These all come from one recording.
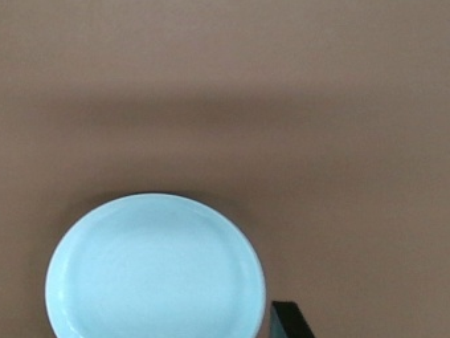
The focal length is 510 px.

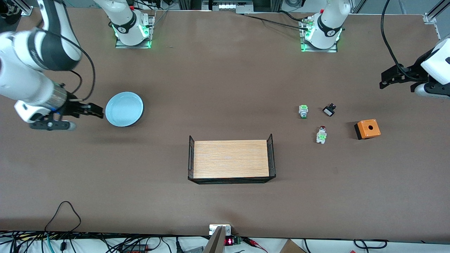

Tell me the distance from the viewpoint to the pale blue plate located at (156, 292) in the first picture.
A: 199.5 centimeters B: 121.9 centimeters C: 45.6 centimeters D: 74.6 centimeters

C

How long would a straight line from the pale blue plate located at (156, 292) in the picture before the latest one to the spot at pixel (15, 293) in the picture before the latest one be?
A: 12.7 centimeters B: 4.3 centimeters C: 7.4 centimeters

A

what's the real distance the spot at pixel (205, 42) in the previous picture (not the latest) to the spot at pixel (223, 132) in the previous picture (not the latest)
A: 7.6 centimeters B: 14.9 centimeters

A

